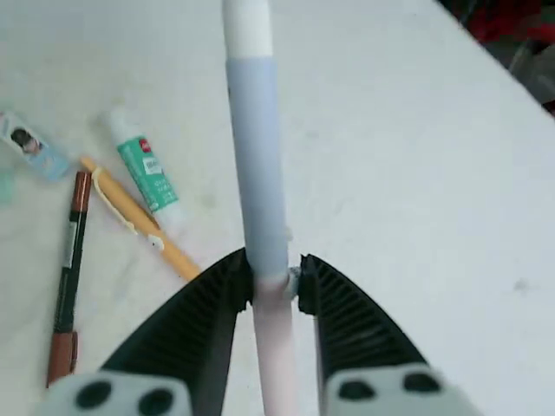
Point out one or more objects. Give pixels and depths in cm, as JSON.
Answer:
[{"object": "pale blue pen", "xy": [256, 173], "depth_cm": 10.7}]

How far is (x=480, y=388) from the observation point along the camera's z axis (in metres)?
0.369

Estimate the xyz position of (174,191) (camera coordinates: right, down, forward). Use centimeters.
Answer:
(-7.8, -1.2, 27.6)

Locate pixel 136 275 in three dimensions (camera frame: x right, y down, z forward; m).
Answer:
(-0.102, 0.046, 0.268)

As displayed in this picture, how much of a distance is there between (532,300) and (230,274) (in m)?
0.388

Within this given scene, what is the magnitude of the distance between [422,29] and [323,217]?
19.0 cm

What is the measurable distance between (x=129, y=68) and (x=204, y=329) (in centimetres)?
22.8

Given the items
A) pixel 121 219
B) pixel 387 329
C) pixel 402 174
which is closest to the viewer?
pixel 387 329

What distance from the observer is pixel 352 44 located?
1.061 feet

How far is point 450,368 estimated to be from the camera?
1.172 ft

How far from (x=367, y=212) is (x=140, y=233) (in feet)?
0.592

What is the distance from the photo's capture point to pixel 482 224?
1.221ft

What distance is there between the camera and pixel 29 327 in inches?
9.65

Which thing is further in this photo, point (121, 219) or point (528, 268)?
point (528, 268)

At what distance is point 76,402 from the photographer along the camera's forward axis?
68 mm

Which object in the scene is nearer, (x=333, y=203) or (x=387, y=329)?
(x=387, y=329)

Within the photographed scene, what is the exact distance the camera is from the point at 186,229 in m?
0.280

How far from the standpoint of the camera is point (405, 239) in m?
0.343
